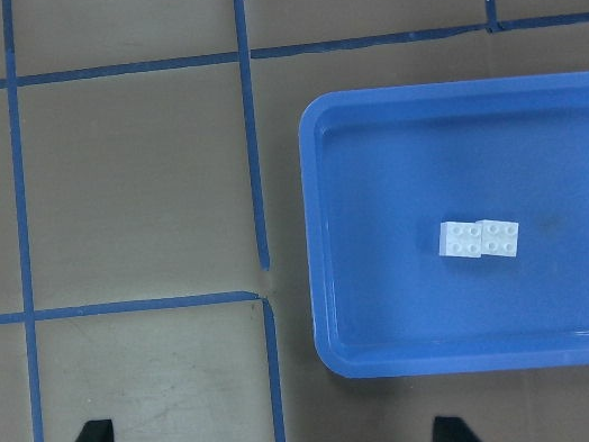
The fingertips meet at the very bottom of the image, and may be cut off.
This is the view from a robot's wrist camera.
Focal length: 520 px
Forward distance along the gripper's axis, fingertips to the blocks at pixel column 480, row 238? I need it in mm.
About 328 millimeters.

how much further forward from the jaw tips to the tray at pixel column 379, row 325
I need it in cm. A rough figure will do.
34 centimeters more.

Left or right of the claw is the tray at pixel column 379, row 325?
Right, judging by the image.

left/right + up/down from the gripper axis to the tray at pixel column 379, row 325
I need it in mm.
It's 127 millimeters to the right and 65 millimeters down.

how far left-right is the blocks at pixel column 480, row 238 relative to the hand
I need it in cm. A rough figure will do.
It's 22 centimeters to the right.

